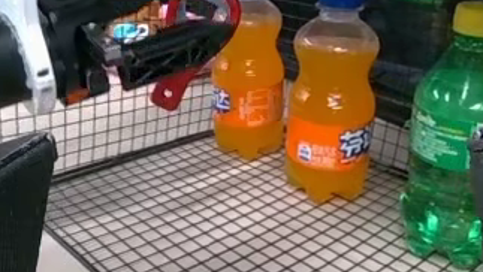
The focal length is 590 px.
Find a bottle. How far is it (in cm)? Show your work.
Position in the image: (337, 48)
Opposite edges: (293, 88), (373, 94)
Span in pixels = sqrt((373 - 293)^2 + (94 - 88)^2) = 80 px
True span ≈ 5.6 cm
Depth = focal length * true span / span in pixels = 590 * 5.6 / 80 = 41.3 cm
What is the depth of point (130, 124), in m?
0.55
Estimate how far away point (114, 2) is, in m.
0.30
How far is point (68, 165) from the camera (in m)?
0.47
